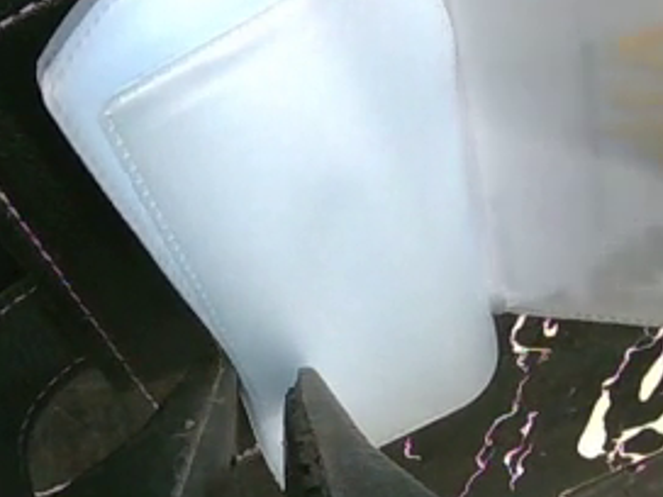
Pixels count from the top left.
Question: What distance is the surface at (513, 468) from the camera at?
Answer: Maybe 23.4 cm.

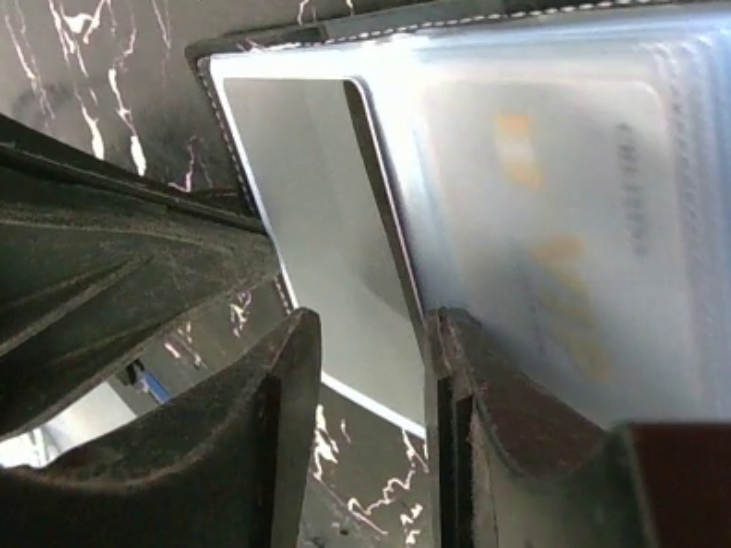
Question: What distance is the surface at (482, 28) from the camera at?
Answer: Maybe 11.2 cm.

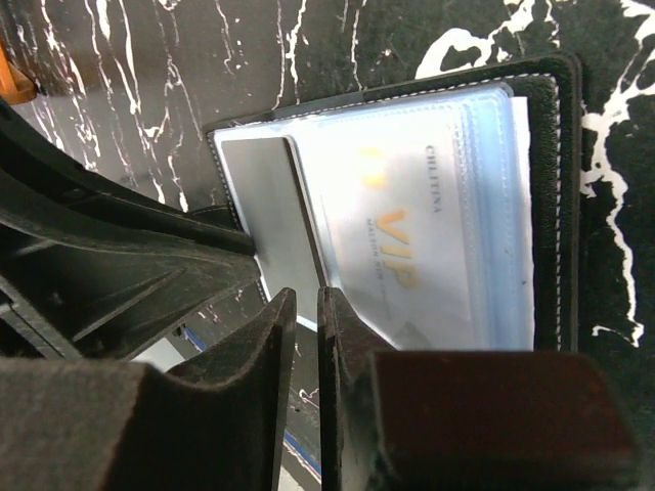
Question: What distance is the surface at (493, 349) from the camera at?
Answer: Maybe 11.6 cm.

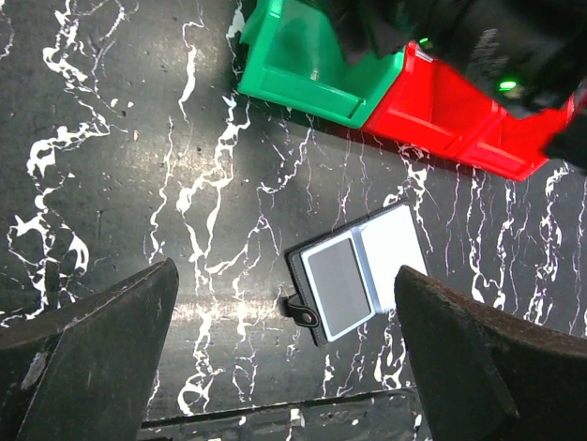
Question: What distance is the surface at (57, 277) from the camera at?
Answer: Maybe 26.8 cm.

